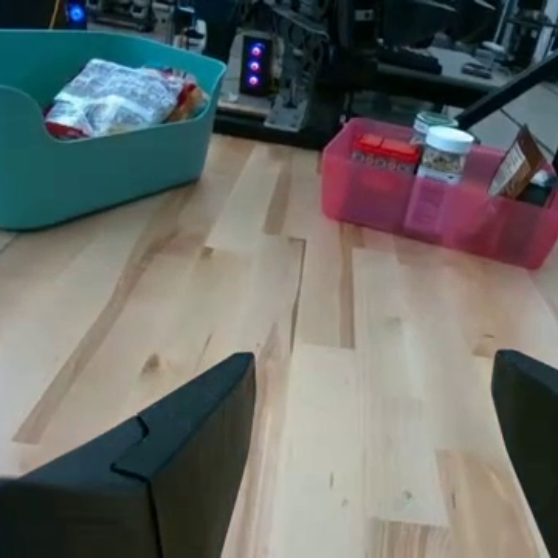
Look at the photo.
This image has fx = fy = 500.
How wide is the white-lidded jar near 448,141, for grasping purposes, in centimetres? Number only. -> 3.8
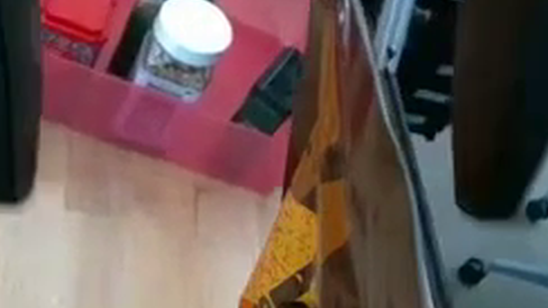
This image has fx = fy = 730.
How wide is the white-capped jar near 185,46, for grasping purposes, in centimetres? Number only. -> 4.1
